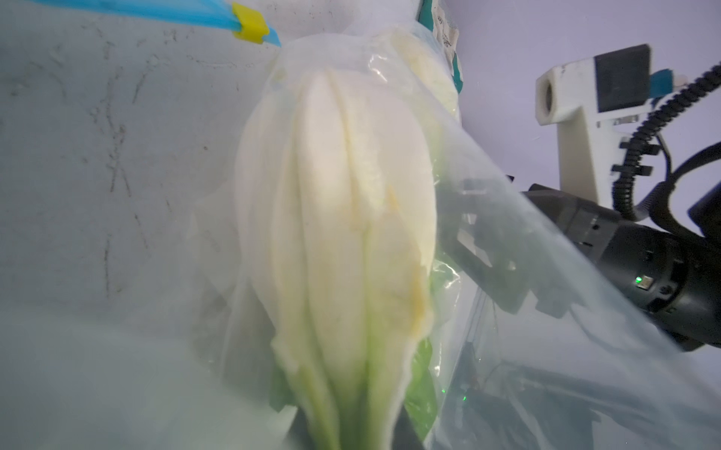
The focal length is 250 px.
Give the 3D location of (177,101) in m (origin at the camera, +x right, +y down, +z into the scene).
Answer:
(-0.081, -0.052, 0.115)

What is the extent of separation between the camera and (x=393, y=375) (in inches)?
2.58

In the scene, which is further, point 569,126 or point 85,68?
point 569,126

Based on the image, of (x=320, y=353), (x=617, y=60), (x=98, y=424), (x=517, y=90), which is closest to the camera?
(x=320, y=353)

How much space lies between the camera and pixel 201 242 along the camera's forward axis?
120mm

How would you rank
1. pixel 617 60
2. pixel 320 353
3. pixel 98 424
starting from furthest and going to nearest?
pixel 617 60
pixel 98 424
pixel 320 353

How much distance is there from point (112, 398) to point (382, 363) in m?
0.105

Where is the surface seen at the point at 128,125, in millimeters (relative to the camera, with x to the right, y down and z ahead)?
(-91, -36, 101)

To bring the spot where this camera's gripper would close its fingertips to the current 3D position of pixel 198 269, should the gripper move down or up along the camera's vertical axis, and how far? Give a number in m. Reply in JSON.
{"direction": "up", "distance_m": 0.030}

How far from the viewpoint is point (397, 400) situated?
63 mm

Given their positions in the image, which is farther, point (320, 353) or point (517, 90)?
point (517, 90)

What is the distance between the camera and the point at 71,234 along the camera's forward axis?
0.288 feet

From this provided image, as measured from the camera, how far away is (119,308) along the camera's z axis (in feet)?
0.316

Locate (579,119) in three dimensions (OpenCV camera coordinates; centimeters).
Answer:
(14.3, -6.1, 16.1)

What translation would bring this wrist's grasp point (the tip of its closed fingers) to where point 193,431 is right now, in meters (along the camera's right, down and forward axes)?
(-0.073, 0.038, 0.018)

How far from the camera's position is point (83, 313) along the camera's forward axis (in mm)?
89

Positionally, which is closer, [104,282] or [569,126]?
[104,282]

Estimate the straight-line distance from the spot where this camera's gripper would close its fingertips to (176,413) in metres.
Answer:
0.083

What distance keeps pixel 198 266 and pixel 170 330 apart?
1.06 inches

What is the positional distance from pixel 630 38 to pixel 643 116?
0.363m

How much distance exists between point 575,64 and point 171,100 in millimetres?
226

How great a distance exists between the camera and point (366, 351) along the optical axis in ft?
0.222

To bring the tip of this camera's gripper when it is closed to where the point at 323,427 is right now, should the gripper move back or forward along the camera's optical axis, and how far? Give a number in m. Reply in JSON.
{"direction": "back", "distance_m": 0.031}

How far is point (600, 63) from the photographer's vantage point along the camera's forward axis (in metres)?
0.151

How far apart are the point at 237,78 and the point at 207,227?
7.7cm

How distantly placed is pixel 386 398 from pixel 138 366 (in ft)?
0.332

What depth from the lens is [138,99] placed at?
104mm
